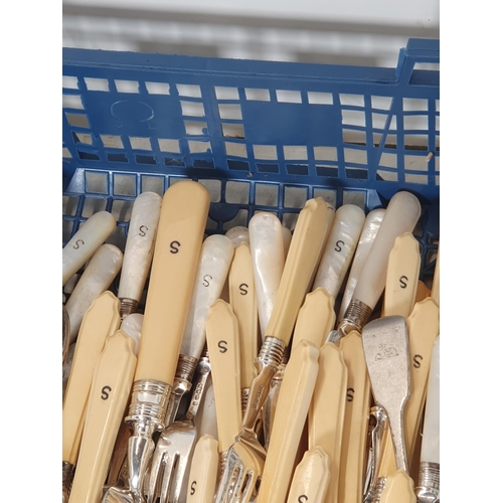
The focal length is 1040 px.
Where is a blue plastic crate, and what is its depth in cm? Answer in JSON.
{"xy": [249, 136], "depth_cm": 61.0}
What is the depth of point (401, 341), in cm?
52.9
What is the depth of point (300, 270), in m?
0.565
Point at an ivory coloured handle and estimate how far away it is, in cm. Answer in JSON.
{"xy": [171, 279], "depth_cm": 56.7}
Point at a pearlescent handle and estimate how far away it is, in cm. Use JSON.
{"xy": [267, 262], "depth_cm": 58.1}
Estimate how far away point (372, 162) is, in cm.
62.2
